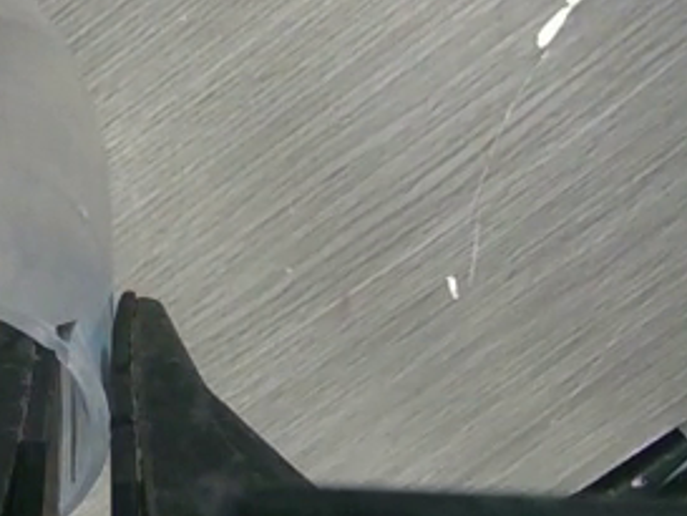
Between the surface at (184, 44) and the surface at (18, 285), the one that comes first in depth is the surface at (18, 285).
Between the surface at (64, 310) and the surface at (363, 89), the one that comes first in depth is the surface at (64, 310).
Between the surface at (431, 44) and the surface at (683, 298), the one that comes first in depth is the surface at (431, 44).
